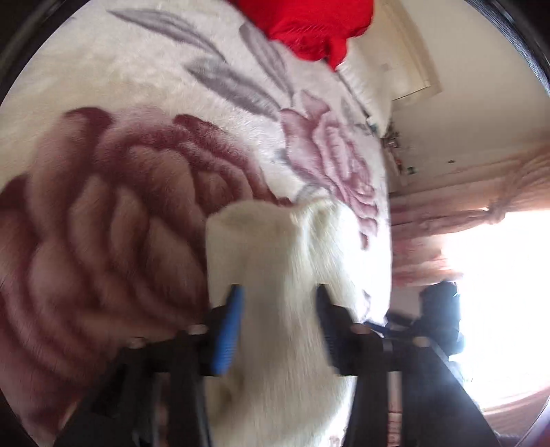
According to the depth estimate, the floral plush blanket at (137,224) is 5.9 in from the camera.
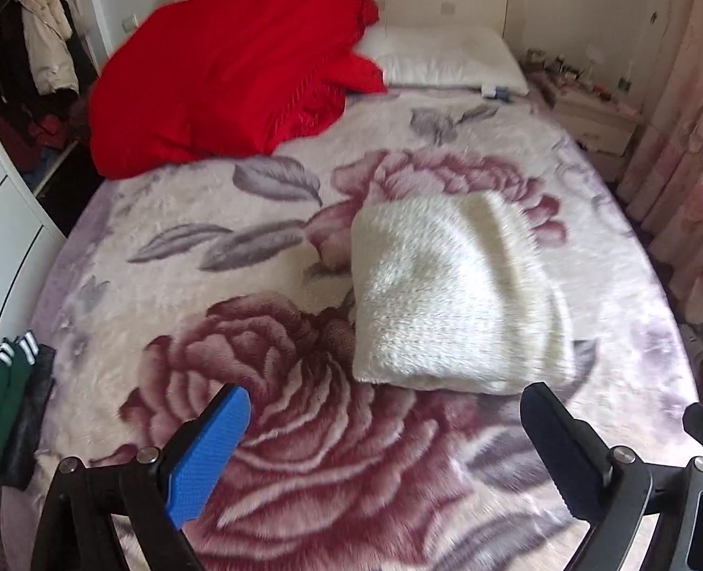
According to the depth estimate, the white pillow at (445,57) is 31.7 in from the camera.
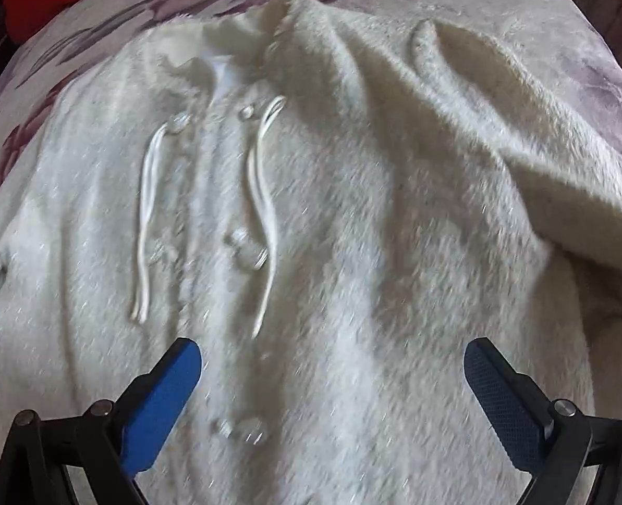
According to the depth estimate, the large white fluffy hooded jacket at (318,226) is 7.5 in from the camera.
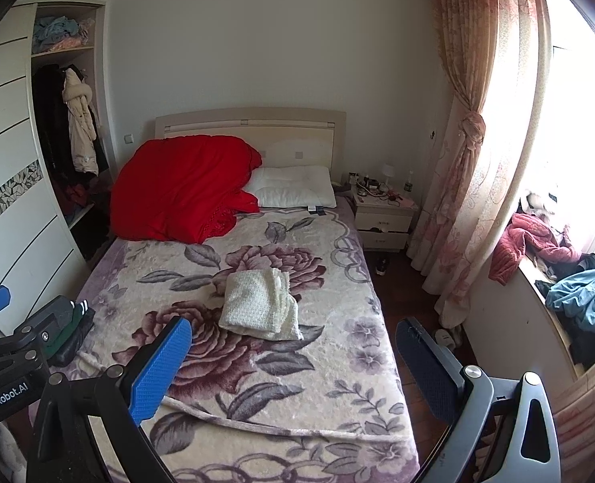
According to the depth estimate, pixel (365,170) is 74.2 in from the camera.
